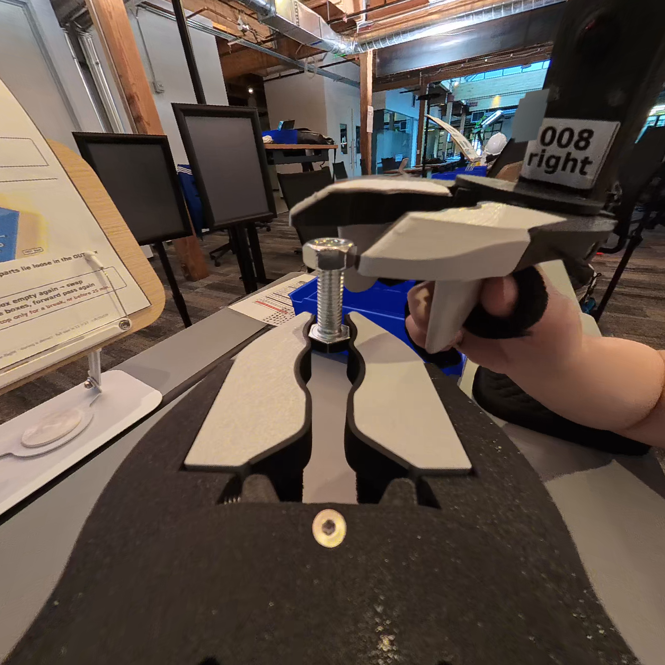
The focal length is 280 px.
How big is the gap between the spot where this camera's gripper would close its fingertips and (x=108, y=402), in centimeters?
45.0

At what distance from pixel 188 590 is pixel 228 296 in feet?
9.113

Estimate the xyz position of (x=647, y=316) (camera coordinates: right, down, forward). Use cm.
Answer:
(202.3, -10.4, 179.4)

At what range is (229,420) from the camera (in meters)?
0.073

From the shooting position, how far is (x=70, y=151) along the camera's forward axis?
0.331 m

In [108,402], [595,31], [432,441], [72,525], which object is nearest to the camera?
[432,441]

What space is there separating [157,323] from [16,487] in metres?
2.202

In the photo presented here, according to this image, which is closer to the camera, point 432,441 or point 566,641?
point 566,641

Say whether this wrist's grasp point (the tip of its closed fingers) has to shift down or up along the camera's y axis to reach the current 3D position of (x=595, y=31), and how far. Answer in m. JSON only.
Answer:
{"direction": "up", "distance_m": 0.118}

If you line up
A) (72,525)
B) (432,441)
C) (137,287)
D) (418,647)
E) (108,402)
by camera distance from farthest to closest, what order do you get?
(108,402) > (137,287) > (72,525) > (432,441) > (418,647)

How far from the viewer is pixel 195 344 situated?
0.555 m

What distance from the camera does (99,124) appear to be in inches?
124.55

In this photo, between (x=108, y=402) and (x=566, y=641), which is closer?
(x=566, y=641)

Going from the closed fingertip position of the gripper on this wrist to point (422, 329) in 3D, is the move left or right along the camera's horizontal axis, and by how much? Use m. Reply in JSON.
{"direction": "right", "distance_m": 0.058}

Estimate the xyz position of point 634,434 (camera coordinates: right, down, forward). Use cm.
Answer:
(29.0, 9.8, 26.8)

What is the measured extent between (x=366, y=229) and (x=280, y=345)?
0.252ft

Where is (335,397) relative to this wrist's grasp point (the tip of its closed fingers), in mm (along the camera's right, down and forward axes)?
(5, 104, 267)

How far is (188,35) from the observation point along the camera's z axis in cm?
143.3

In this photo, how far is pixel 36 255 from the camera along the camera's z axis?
297 mm

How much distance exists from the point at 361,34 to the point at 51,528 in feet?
21.967

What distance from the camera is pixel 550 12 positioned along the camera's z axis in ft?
12.762

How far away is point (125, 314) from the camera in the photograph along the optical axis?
35.2 centimetres

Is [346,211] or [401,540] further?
[346,211]

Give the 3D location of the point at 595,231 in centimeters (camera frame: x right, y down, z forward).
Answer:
(9.5, -3.7, 10.1)

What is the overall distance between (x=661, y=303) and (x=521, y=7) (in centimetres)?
439.9

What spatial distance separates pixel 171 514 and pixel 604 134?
0.217m

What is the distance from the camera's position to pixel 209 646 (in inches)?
1.47
